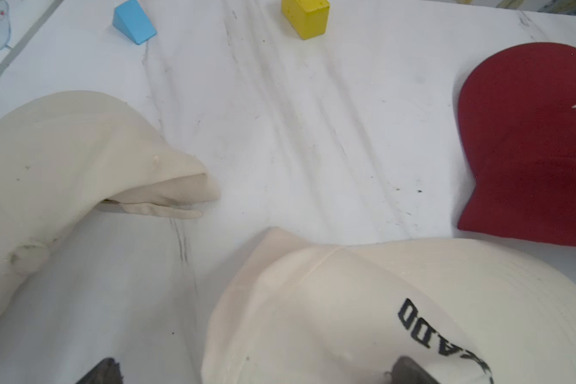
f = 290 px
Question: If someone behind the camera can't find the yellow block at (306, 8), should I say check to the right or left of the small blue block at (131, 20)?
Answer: right

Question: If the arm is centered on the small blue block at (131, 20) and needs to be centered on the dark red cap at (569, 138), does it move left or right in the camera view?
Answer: right

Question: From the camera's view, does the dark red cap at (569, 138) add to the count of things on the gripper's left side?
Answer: no

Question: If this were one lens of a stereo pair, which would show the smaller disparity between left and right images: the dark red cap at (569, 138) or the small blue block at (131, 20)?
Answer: the small blue block

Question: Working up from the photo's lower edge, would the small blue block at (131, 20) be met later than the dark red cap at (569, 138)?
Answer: yes

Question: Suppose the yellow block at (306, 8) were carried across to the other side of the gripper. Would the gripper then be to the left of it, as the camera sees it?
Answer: no

